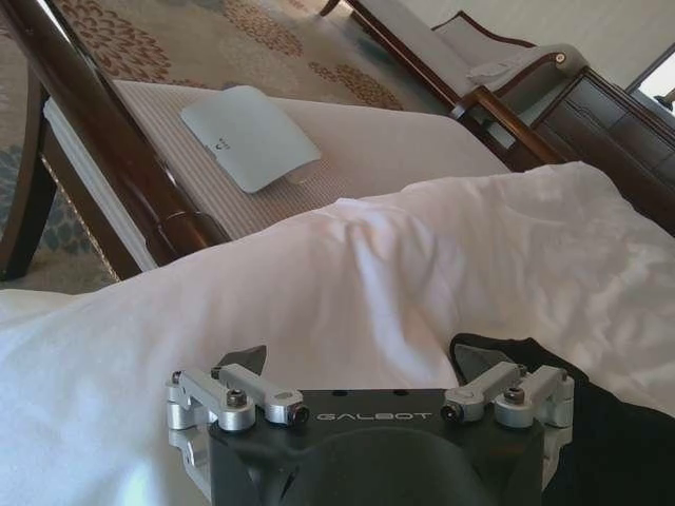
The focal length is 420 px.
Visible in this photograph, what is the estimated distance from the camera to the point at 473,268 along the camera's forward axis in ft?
1.37

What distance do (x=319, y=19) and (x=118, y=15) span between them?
186.9 cm

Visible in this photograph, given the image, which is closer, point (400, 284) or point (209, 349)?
point (209, 349)

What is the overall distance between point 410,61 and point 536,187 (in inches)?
99.94

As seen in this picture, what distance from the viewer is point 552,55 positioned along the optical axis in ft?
8.05

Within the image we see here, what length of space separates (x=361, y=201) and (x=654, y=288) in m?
0.71

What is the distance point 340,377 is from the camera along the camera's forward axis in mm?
267

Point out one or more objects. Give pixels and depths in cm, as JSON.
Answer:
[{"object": "black shirt", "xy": [622, 444], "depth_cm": 33.1}]

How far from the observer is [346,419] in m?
0.12

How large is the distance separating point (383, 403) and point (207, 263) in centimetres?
14.7

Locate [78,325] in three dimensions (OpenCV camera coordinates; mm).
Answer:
(-112, 29, 177)

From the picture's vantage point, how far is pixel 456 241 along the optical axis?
408mm

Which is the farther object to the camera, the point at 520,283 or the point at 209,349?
the point at 520,283

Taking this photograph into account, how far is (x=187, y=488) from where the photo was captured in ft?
0.53

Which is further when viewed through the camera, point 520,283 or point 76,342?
point 520,283

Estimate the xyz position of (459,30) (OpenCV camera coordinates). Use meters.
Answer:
(0.937, -1.800, 3.259)

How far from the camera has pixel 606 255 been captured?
2.577 feet

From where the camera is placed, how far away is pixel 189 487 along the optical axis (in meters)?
0.16
